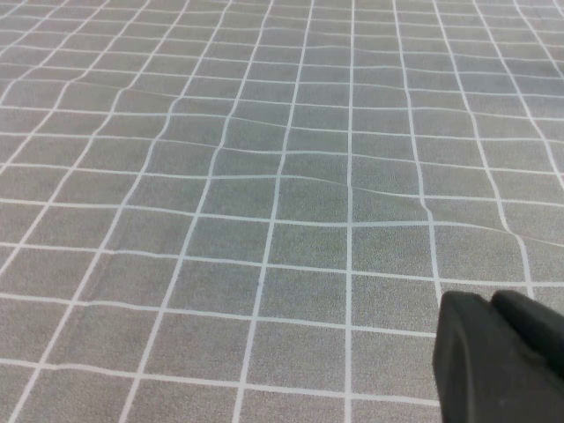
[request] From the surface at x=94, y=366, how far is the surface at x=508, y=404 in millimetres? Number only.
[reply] 234
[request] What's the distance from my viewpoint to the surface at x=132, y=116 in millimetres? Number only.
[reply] 436
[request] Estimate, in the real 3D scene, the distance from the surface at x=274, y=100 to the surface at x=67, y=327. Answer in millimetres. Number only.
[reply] 260
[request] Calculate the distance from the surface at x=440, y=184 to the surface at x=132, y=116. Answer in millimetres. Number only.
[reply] 247
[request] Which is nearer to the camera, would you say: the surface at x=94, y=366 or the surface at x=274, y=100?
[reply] surface at x=94, y=366
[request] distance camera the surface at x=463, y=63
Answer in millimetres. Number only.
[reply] 512
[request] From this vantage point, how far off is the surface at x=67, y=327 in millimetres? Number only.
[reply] 280
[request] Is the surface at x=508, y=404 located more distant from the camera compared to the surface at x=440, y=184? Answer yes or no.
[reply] No
